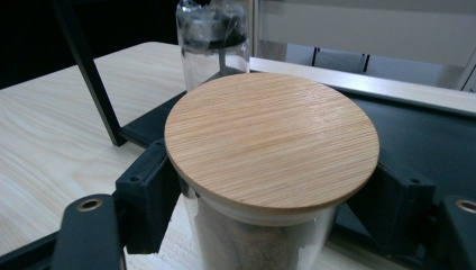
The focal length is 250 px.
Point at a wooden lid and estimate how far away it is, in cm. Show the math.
Position in the image: (272, 140)
Opposite edges: (165, 131), (378, 155)
Apparent size = sqrt((378 - 165)**2 + (155 - 131)**2) = 214 px
Physical size ~ 5.6 cm
Depth = focal length * physical size / apparent size = 250 * 5.6 / 214 = 6.5 cm
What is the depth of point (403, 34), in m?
1.257
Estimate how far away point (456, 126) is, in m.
0.240
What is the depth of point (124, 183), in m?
0.063
